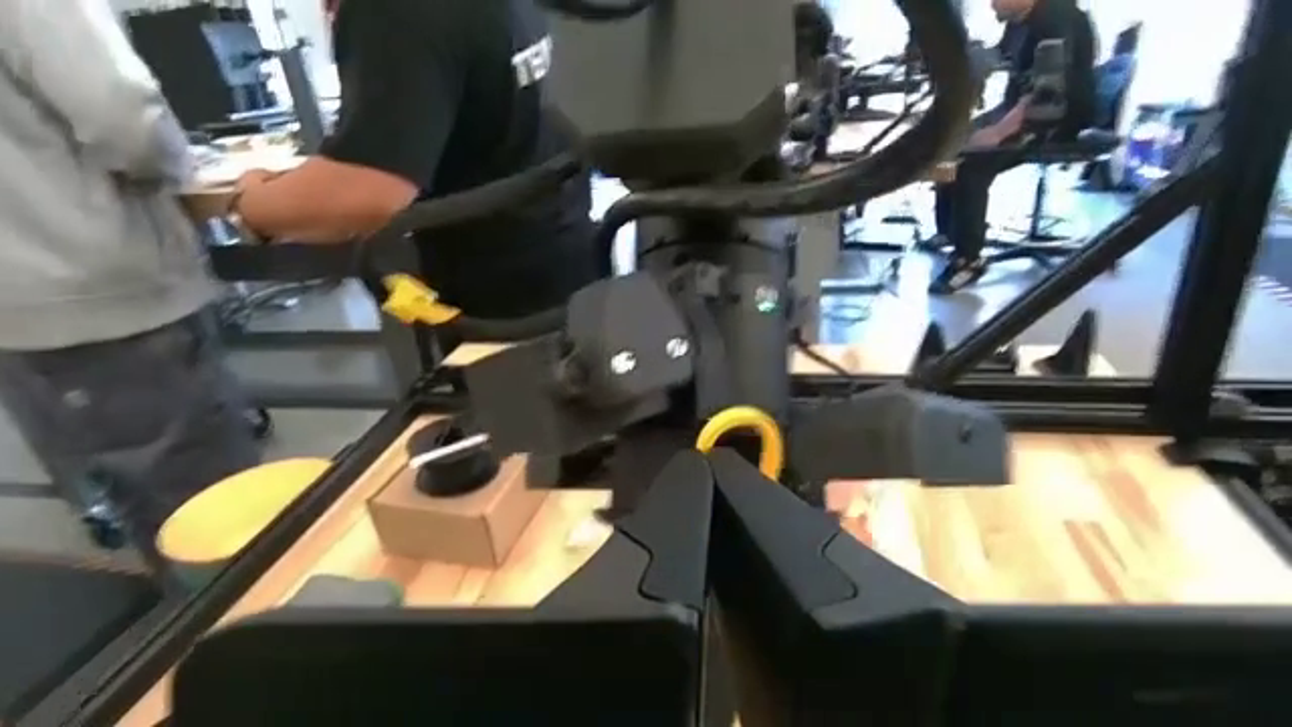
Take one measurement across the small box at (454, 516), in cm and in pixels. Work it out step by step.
Real size: about 12.8 cm
Opposite edges: (374, 526), (539, 507)
Apparent size = sqrt((539 - 374)^2 + (526 - 507)^2) = 166 px
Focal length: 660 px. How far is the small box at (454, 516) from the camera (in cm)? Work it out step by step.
Depth = focal length * real size / apparent size = 660 * 12.8 / 166 = 50.9 cm
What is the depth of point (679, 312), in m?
0.180
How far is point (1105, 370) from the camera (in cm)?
62.6
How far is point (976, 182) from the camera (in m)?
2.186
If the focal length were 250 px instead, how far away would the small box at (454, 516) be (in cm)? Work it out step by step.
Depth = focal length * real size / apparent size = 250 * 12.8 / 166 = 19.3 cm
